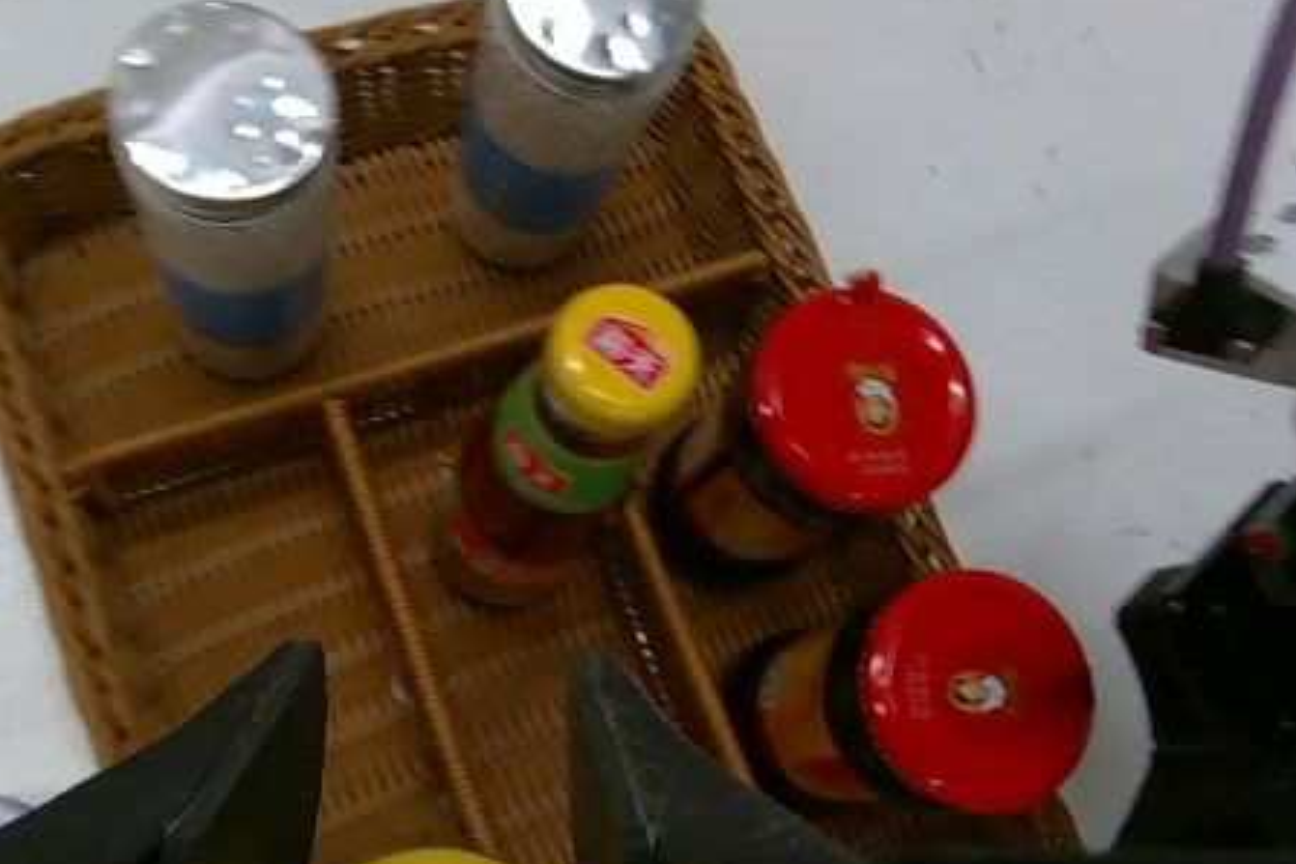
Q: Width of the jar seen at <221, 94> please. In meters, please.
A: Roughly 0.053 m.
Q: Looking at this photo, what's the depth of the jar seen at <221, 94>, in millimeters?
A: Roughly 290 mm.
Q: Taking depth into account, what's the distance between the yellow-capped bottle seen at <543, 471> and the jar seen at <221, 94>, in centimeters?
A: Roughly 12.7 cm.
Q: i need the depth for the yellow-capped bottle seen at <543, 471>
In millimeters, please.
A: Roughly 290 mm.
